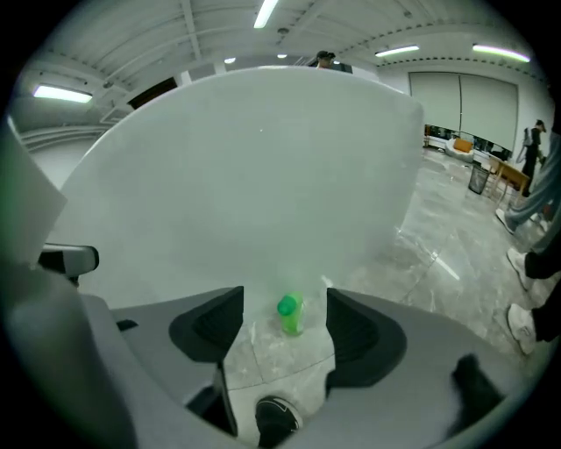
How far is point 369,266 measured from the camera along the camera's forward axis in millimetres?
489

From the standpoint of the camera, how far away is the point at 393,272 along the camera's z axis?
437 millimetres

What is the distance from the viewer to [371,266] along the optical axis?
487mm

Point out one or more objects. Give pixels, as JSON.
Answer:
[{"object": "bottle", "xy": [290, 315]}]
